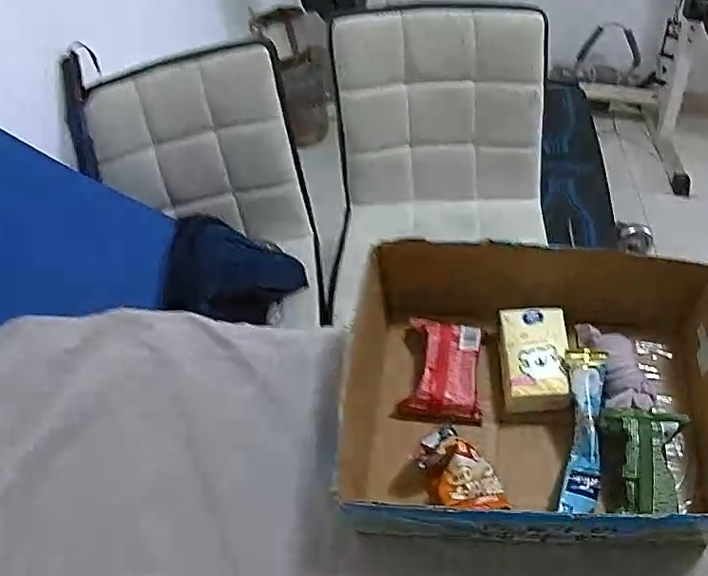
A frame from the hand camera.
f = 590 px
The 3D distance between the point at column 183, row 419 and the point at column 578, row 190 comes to 131.5 centimeters.
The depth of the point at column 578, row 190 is 153.1 centimeters.
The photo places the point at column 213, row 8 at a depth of 153.6 centimeters.
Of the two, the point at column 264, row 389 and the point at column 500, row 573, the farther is the point at column 264, row 389.
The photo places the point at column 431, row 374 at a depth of 52.3 centimeters.
